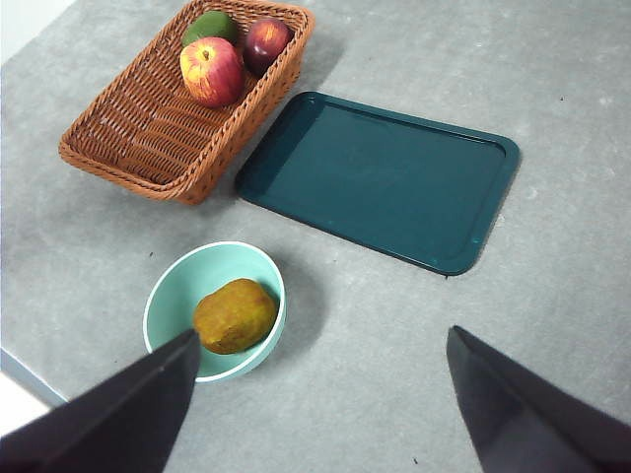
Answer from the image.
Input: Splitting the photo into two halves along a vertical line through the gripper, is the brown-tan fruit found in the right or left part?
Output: Left
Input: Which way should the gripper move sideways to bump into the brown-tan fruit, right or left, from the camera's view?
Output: Left
